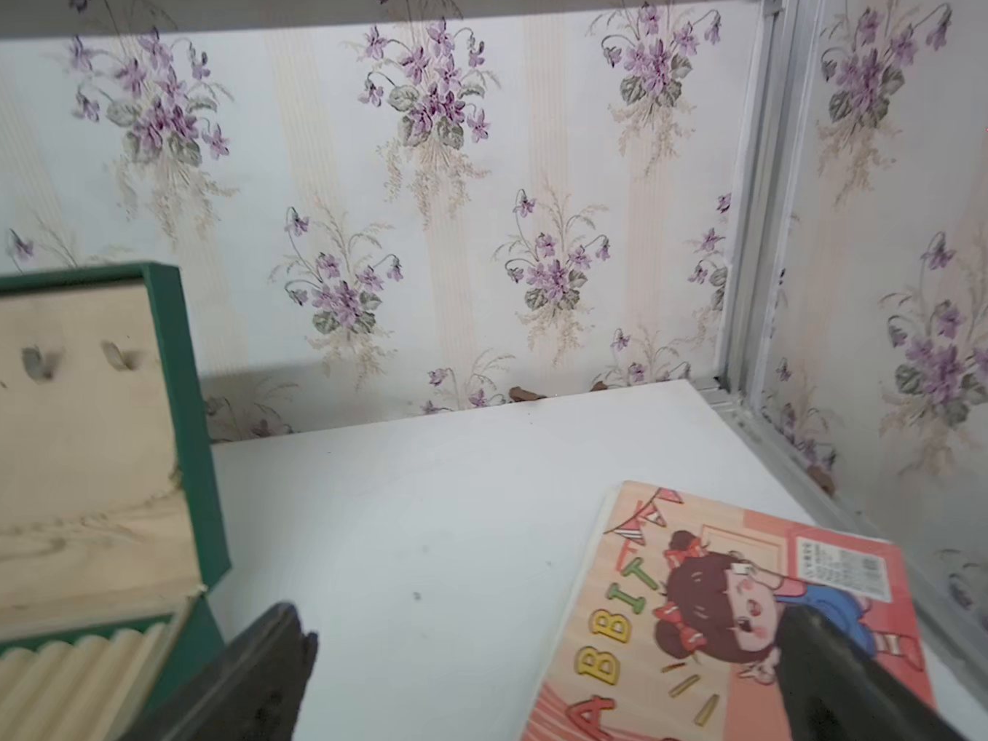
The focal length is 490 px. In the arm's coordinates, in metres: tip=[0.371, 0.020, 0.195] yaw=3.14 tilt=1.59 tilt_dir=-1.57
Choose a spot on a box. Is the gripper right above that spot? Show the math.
Box: at (30, 542)
Where the gripper would land: below the image
Error right in the image ≈ -0.285 m
Error up in the image ≈ 0.134 m
Image right, in the arm's axes = (cos(yaw), sin(yaw)) = (cos(3.14), sin(3.14)) = (-1.000, 0.002)
Image up, in the arm's axes = (-sin(yaw), cos(yaw)) = (-0.002, -1.000)
Move = error right × image right + error up × image up = -0.285 × (-1.000, 0.002) + 0.134 × (-0.002, -1.000) = (0.285, -0.135) m
Goal = tip + move = (0.371, 0.020) + (0.285, -0.135) = (0.656, -0.115) m
Distance to move = √(0.285² + (-0.135)²) = 0.315 m
Lined up (within 0.02 m)? 0.315 ≥ 0.02, so no
